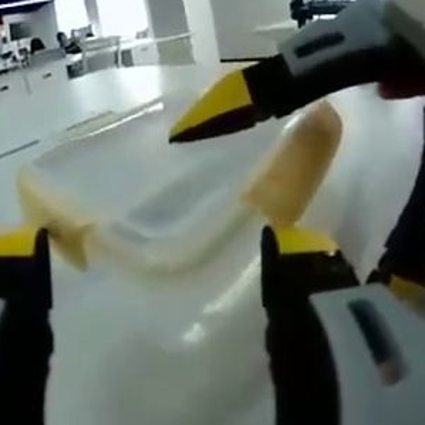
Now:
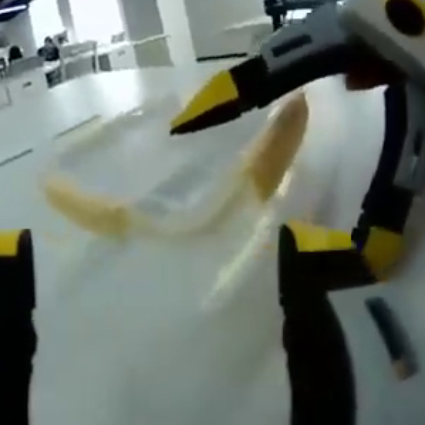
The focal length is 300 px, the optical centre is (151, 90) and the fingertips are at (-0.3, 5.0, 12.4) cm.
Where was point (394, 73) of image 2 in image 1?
out of view
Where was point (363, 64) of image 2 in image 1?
[401, 74]
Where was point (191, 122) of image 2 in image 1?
[194, 130]
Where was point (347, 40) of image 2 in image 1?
[387, 41]
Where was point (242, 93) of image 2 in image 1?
[256, 98]
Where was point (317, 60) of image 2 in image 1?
[349, 64]
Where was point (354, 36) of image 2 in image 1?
[396, 36]
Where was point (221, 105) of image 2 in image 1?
[231, 112]
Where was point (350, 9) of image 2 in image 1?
[392, 1]
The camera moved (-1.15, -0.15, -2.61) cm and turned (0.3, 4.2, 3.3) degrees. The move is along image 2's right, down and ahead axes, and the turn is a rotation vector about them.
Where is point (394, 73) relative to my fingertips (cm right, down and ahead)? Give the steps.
Same point in image 1: out of view, so can't triangulate
Depth ~ 13.1 cm
Right of the camera ~ 14.1 cm
Down from the camera ~ -1.0 cm
From the fingertips = (right, down, depth) - fingertips = (14.1, -1.0, 13.1) - (-0.3, 5.0, 12.4) = (14.4, -6.0, 0.7) cm
Between the fingers? no
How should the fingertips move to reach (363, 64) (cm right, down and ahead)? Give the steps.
Same point in image 1: (401, 74)
Lens distortion: too large to triangulate
Depth ~ 15.1 cm
Right of the camera ~ 13.1 cm
Down from the camera ~ -1.6 cm
From the fingertips = (right, down, depth) - fingertips = (13.1, -1.6, 15.1) - (-0.3, 5.0, 12.4) = (13.4, -6.6, 2.7) cm
Between the fingers? no
